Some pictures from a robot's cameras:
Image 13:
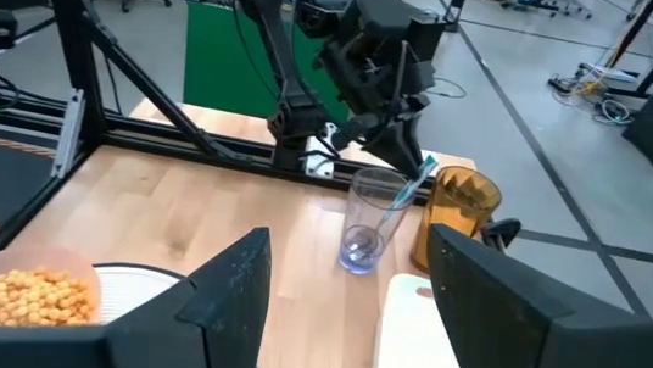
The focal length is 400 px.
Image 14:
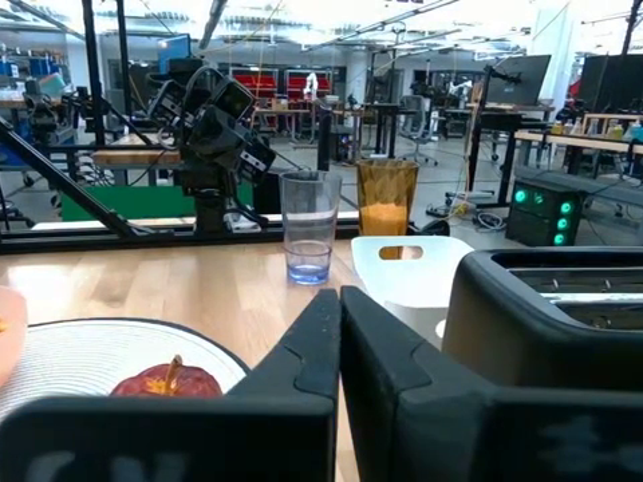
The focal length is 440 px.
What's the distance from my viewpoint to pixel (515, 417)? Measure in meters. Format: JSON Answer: {"estimate_m": 0.04}
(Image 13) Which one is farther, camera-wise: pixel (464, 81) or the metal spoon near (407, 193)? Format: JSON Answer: {"estimate": "pixel (464, 81)"}
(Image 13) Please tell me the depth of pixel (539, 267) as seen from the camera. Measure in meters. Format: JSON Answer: {"estimate_m": 2.09}
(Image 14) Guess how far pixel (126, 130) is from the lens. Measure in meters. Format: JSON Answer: {"estimate_m": 2.67}
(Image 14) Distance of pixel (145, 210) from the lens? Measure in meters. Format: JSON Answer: {"estimate_m": 1.99}
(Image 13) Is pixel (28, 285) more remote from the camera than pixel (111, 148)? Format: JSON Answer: {"estimate": false}
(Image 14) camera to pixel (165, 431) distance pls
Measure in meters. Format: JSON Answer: {"estimate_m": 0.04}
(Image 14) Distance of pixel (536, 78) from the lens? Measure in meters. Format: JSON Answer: {"estimate_m": 4.31}
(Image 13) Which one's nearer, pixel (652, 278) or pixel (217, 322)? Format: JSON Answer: {"estimate": "pixel (217, 322)"}
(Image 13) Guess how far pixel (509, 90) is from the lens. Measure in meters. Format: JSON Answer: {"estimate_m": 3.89}
